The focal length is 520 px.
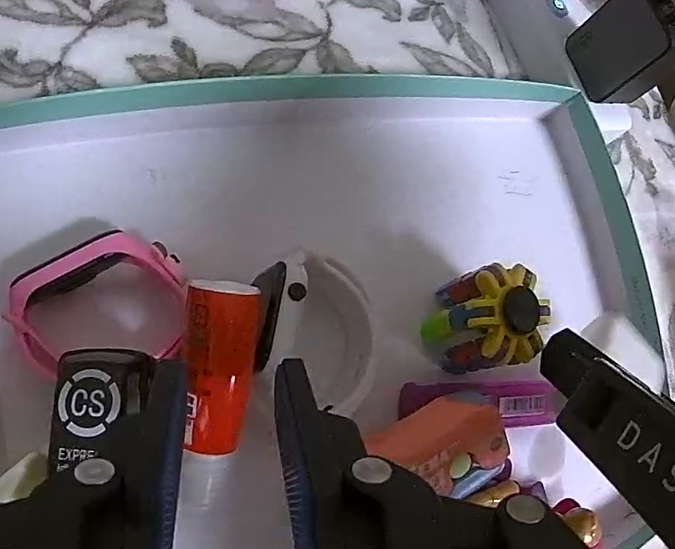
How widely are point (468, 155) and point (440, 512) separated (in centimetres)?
20.1

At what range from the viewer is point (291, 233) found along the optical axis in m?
0.202

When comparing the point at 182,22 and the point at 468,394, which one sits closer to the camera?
the point at 468,394

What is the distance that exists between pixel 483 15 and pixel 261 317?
0.792 feet

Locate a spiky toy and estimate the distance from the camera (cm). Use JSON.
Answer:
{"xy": [494, 325], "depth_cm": 17.8}

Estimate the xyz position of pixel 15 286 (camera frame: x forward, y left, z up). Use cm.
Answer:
(14.5, 10.5, -0.5)

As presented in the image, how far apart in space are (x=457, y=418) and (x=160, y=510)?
0.398 feet

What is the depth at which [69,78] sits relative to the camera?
0.616 ft

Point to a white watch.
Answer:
(310, 312)

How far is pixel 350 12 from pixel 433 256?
0.135m

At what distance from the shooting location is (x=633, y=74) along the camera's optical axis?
0.724 feet

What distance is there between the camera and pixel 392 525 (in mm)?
68

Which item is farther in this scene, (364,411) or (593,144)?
(593,144)

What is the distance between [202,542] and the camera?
0.533 ft

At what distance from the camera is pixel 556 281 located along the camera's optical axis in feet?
0.801

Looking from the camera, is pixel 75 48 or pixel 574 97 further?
pixel 574 97

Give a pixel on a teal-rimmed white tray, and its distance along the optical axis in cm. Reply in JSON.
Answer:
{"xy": [393, 84], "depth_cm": 20.9}

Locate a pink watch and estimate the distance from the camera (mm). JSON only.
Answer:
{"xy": [93, 293], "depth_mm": 169}

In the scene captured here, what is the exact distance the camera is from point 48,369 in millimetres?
145

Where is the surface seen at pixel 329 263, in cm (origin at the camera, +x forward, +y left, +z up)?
(18.5, 0.3, 0.4)

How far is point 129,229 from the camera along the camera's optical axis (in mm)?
181

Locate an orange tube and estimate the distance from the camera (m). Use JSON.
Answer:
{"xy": [220, 363], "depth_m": 0.147}
